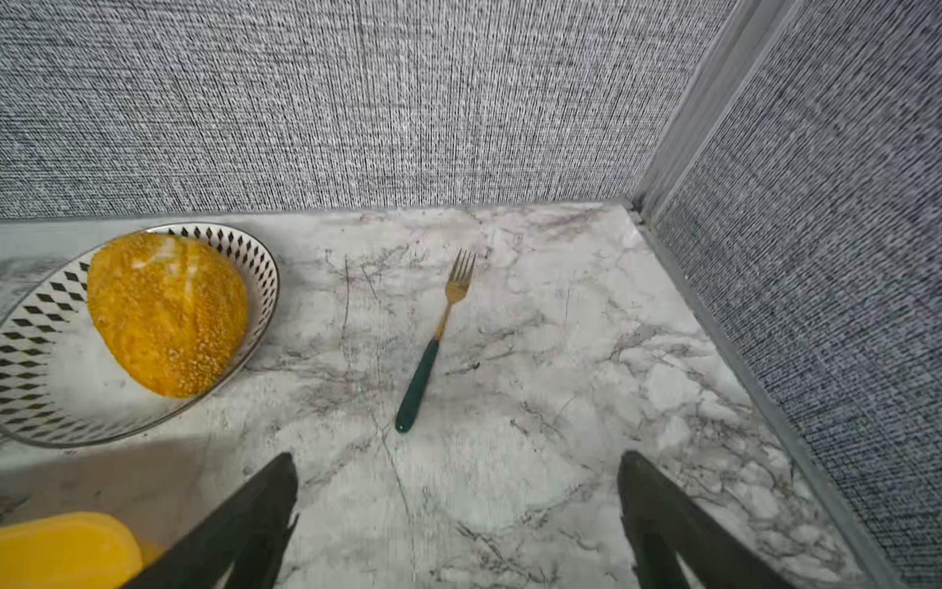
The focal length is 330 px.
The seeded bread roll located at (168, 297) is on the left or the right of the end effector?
left
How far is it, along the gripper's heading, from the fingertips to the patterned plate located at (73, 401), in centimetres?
12.9 centimetres
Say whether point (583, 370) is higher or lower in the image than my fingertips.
higher
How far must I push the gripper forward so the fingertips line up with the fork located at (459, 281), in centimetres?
27.9 centimetres
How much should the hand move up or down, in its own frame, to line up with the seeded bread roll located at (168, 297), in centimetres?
down 3.2 centimetres
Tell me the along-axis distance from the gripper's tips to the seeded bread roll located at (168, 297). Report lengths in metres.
0.156 metres
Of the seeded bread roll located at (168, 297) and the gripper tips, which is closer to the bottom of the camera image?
the gripper tips
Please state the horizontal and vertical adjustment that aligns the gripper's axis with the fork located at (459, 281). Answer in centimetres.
left 0.3 centimetres, down 7.6 centimetres
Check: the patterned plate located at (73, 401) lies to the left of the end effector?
yes
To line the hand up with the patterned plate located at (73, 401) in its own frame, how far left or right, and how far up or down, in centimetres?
left 30.6 centimetres, down 10.5 centimetres
